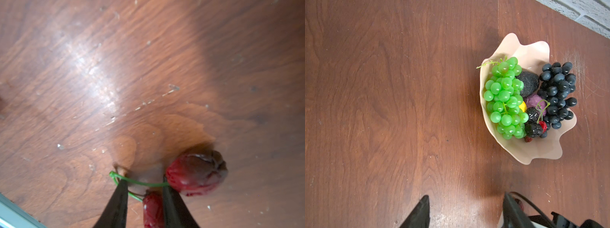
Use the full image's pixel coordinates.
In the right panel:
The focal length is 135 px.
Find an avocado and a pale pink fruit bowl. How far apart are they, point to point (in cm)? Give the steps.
Avocado: at (527, 82), depth ~ 27.4 cm
Pale pink fruit bowl: at (527, 49), depth ~ 29.9 cm
Difference across the image ~ 7.8 cm
Depth difference = 29.9 - 27.4 = 2.5 cm
Distance = sqrt(difference across the image**2 + depth difference**2) = sqrt(7.8**2 + 2.5**2) = 8.2 cm
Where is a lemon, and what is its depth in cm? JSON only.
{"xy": [523, 107], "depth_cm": 26.5}
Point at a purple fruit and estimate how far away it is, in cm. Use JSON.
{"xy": [536, 100], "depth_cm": 28.8}
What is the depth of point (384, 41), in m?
0.240
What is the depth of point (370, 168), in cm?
21.4
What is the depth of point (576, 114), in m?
0.419
